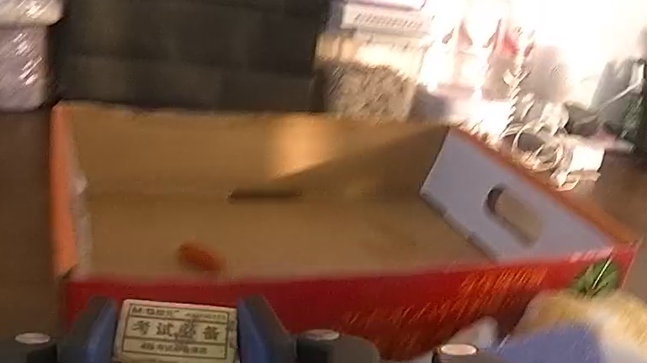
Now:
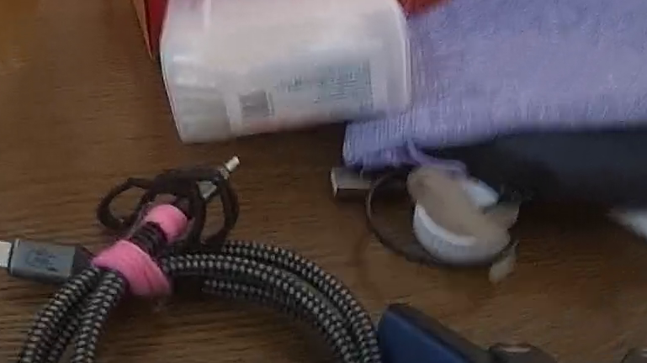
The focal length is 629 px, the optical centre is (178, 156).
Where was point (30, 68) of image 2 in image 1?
out of view
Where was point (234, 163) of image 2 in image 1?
out of view
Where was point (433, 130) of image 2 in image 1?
out of view
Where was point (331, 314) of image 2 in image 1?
out of view
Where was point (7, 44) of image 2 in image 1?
out of view
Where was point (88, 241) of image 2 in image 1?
out of view
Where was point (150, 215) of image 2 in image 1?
out of view
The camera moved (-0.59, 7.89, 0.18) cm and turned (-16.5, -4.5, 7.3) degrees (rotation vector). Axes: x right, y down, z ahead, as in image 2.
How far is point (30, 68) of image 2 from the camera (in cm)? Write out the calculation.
Same point in image 1: out of view, so can't triangulate
Depth ≈ 28.9 cm
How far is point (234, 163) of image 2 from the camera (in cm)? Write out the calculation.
Same point in image 1: out of view, so can't triangulate
Depth ≈ 22.2 cm
